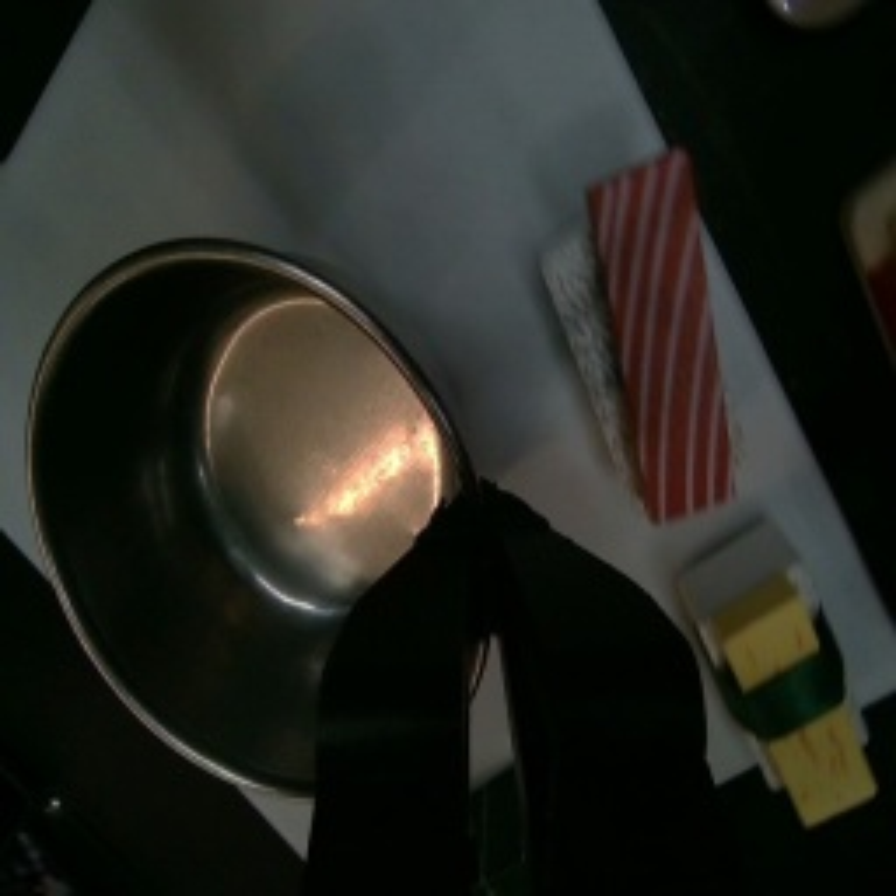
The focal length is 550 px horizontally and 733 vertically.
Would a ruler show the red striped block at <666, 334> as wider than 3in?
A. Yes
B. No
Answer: B.
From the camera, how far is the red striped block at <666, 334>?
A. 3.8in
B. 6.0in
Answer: B.
